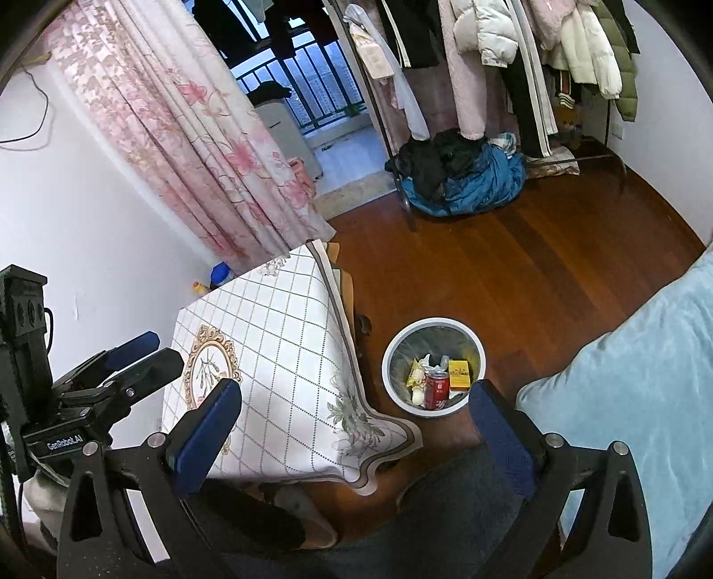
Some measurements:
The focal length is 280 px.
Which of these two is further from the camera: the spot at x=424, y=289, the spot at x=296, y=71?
the spot at x=296, y=71
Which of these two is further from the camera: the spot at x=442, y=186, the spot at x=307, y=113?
the spot at x=307, y=113
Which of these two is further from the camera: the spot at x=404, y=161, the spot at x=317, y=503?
the spot at x=404, y=161
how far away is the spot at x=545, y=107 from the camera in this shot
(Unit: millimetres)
679 millimeters
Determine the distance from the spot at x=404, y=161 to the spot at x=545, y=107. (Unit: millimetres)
748 millimeters
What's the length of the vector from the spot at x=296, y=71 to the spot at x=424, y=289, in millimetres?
2389 millimeters
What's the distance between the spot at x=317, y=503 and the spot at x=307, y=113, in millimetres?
2986 millimeters
